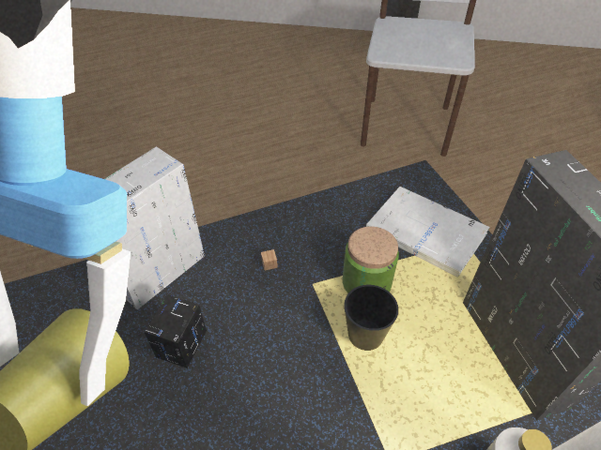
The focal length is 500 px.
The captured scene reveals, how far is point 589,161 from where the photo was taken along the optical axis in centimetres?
237.3

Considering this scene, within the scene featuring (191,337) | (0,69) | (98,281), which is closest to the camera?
(0,69)

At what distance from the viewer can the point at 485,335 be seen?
0.790 m

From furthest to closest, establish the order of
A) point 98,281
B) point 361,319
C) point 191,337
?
1. point 361,319
2. point 191,337
3. point 98,281

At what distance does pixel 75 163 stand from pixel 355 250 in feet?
6.652

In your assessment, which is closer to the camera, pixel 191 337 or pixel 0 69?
pixel 0 69

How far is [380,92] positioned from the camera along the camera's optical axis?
2.764 metres

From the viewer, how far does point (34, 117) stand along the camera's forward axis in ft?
0.849

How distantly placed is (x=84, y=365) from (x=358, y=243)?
52.2 cm

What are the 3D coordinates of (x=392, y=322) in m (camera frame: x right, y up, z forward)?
(0.131, -0.138, 0.718)

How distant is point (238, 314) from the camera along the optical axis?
32.27 inches

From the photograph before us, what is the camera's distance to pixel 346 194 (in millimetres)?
1007

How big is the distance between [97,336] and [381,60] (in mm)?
2017

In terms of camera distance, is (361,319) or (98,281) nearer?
(98,281)

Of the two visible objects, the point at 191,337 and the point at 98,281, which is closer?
the point at 98,281

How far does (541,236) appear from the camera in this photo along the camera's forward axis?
0.611m

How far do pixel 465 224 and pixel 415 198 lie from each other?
10.4cm

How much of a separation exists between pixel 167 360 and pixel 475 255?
557mm

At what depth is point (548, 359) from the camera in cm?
65.1

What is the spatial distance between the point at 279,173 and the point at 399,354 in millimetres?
1633

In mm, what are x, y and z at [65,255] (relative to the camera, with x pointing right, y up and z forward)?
(-130, -17, 269)

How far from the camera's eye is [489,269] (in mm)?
735

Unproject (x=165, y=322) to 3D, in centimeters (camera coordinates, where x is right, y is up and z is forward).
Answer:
(-19.6, -14.3, 71.7)
